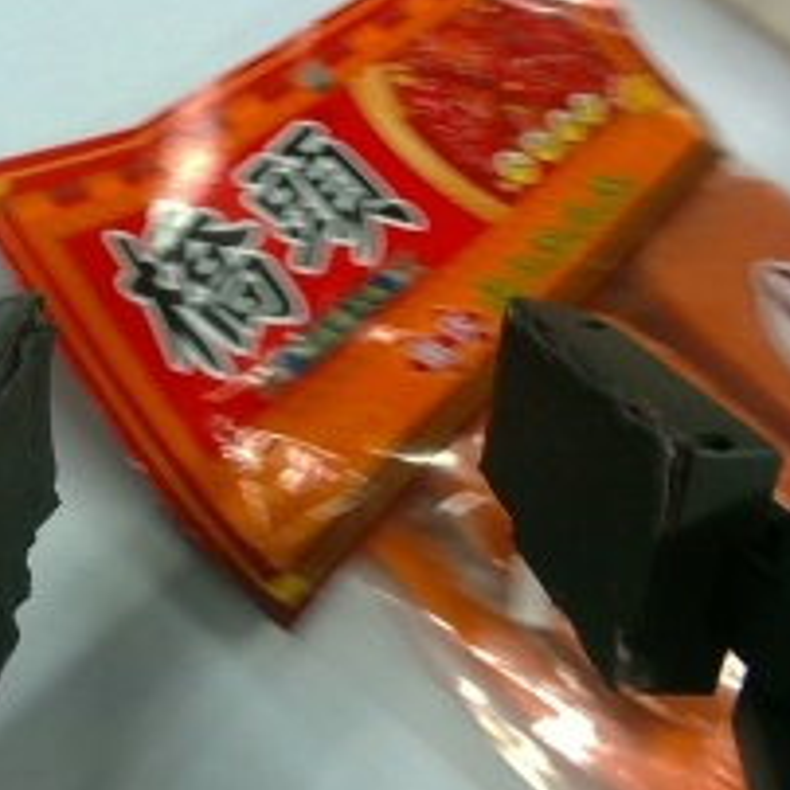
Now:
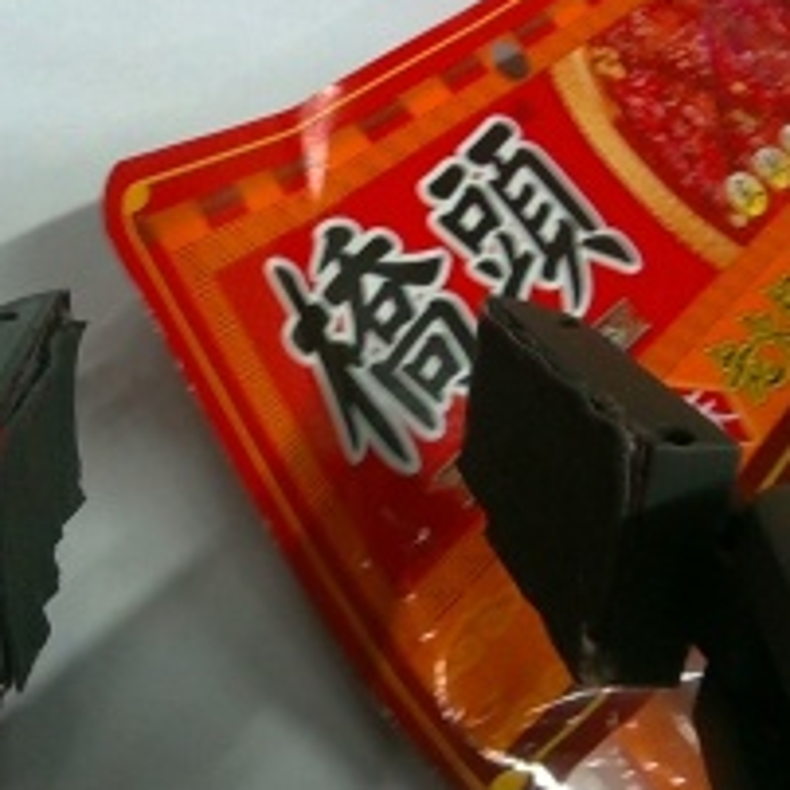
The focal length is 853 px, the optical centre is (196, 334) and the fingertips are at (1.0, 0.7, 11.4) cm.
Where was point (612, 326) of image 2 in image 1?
[396, 270]
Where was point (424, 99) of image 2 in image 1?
[241, 111]
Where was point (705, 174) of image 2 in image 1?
[478, 152]
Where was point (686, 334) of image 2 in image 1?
[460, 273]
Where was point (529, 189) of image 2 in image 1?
[329, 172]
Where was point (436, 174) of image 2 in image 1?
[249, 165]
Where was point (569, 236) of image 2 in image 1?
[360, 205]
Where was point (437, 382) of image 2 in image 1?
[247, 314]
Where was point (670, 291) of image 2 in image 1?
[445, 242]
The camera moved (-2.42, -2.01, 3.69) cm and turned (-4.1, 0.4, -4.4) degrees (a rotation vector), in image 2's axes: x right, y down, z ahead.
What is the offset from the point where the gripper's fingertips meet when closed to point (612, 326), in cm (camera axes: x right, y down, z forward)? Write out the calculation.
In image 1: (396, 270)
Lens distortion: small
With the camera's turn undone = (396, 270) rotated by (4.1, -0.4, 4.4) degrees = (398, 224)
Disparity in x = 398 - 612 = -214 px
Pixels from centre = 398 - 196 = 202 px
Depth = (focal length * move right - pixels from centre * move ahead) / disparity = (853 * (-2.42) - 202 * 3.69) / (-214) = (-2064.26 - 745.38) / (-214) = -2809.64 / (-214) = 13.1 cm
Right of the camera = (x - centre x) * depth / focal length = (612 - 196) * 13.1 / 853 = 6.4 cm
Down from the camera = (y - centre y) * depth / focal length = (326 - 334) * 13.1 / 853 = -0.1 cm
Offset = (right, down, depth) - fingertips = (6.4, -0.1, 13.1) - (1.0, 0.7, 11.4) = (5.4, -0.8, 1.7) cm
Is that point where the fingertips would close? no
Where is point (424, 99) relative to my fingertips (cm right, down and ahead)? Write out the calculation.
In image 1: (241, 111)
Lens distortion: small
With the camera's turn undone = (241, 111) rotated by (4.1, -0.4, 4.4) degrees = (256, 49)
Disparity in x = 256 - 424 = -168 px
Pixels from centre = 256 - 196 = 60 px
Depth = (focal length * move right - pixels from centre * move ahead) / disparity = (853 * (-2.42) - 60 * 3.69) / (-168) = (-2064.26 - 221.4) / (-168) = -2285.66 / (-168) = 13.6 cm
Right of the camera = (x - centre x) * depth / focal length = (424 - 196) * 13.6 / 853 = 3.6 cm
Down from the camera = (y - centre y) * depth / focal length = (99 - 334) * 13.6 / 853 = -3.7 cm
Offset = (right, down, depth) - fingertips = (3.6, -3.7, 13.6) - (1.0, 0.7, 11.4) = (2.6, -4.4, 2.2) cm
Is that point where the fingertips would close? no
